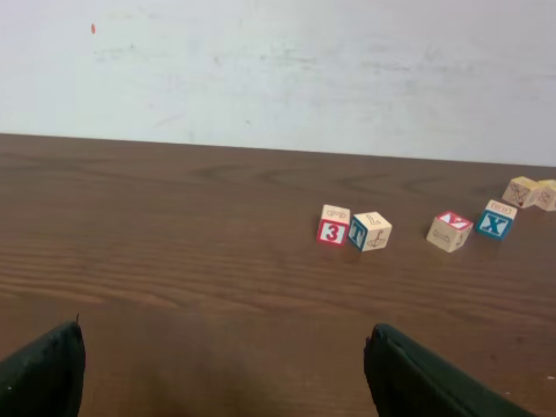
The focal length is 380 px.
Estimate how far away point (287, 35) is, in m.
0.52
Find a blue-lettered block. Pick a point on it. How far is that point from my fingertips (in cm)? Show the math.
Where the fingertips would meet: at (222, 342), depth ≈ 9.5 cm
Blue-lettered block: at (497, 218), depth ≈ 42.4 cm
Forward = object depth − fingertip depth = 42.4 − 9.5 = 32.9 cm
Right of the fingertips ≈ 31.0 cm
Down from the fingertips ≈ -2.4 cm
Straight-line distance = √(forward² + right² + down²) = √(32.9² + 31.0² + (-2.4)²) = 45.3 cm
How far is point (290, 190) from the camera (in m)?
0.50
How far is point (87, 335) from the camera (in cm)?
29.3
